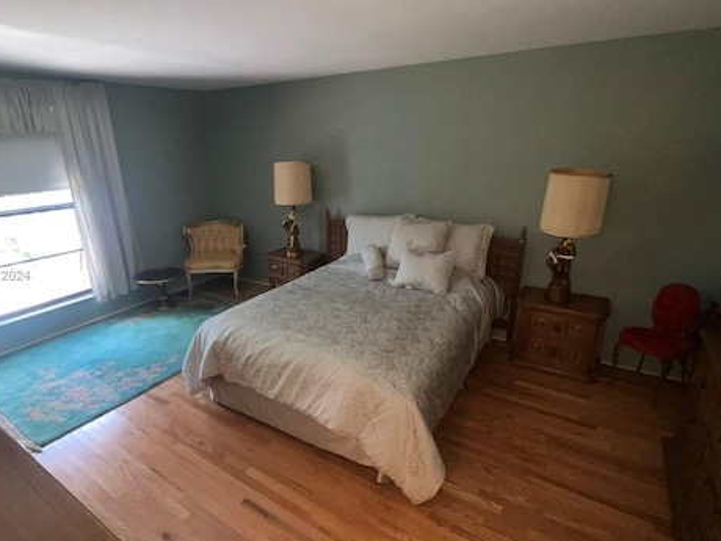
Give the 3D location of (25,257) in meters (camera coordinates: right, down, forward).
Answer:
(-3.02, -0.11, 3.14)

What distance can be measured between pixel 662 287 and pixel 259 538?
2.88 meters

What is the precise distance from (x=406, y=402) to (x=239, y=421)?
119 cm

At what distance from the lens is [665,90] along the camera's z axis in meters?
2.49

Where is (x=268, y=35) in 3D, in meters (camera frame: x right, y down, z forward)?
(-0.53, -1.33, 2.12)

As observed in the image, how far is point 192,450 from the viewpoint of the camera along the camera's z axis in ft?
6.72

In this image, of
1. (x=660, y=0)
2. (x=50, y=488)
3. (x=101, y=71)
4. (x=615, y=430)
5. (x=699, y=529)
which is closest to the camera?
(x=50, y=488)

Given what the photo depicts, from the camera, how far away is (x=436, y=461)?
176 centimetres

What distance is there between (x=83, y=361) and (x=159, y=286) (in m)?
1.33

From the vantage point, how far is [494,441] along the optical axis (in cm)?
219

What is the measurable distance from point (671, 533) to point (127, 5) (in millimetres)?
3300

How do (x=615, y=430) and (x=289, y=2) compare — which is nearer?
(x=289, y=2)

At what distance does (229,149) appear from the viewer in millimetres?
4361

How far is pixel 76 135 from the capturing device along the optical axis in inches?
126

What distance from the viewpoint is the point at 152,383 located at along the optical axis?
8.62ft

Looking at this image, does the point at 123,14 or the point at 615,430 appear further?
the point at 615,430

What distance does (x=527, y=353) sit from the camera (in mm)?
2894

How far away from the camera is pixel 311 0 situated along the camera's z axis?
64.9 inches

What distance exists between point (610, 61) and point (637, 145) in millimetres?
558

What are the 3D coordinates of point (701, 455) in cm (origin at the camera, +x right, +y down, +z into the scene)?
(137, 75, 164)

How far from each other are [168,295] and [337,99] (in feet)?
8.92

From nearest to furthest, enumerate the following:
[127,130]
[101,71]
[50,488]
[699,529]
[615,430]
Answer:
1. [50,488]
2. [699,529]
3. [615,430]
4. [101,71]
5. [127,130]

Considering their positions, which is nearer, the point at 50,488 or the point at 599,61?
the point at 50,488
